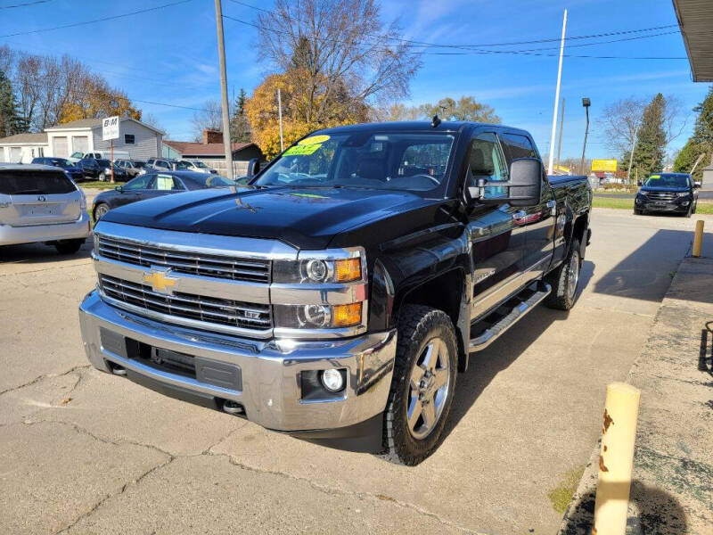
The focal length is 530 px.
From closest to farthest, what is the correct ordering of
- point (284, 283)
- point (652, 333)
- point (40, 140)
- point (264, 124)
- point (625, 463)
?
point (625, 463) < point (284, 283) < point (652, 333) < point (264, 124) < point (40, 140)

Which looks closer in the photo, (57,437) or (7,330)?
(57,437)

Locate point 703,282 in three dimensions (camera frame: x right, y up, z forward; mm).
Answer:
(4927, -209, 7504)

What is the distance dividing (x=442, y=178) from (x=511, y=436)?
173 centimetres

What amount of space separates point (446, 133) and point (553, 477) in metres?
2.36

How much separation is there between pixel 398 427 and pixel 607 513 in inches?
41.0

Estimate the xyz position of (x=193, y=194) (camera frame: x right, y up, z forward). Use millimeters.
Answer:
(-1052, 470, 3418)

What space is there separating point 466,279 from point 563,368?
1.90 m

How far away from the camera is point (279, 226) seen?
98.0 inches

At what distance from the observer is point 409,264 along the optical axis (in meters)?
2.71

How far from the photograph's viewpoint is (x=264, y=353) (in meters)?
2.37

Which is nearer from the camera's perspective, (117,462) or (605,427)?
(605,427)

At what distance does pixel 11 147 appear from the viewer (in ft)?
193

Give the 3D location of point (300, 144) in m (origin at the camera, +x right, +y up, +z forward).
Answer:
(-0.48, 1.06, 4.53)

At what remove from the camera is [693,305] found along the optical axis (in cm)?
620

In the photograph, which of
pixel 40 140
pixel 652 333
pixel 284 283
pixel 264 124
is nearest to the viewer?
pixel 284 283

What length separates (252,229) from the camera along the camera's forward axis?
2.51 meters

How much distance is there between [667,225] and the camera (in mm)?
17094

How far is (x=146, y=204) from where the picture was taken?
3.19m

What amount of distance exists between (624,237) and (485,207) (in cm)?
1188

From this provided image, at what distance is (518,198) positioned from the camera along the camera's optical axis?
131 inches

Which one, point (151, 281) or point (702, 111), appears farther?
point (702, 111)

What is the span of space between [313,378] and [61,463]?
5.64 ft
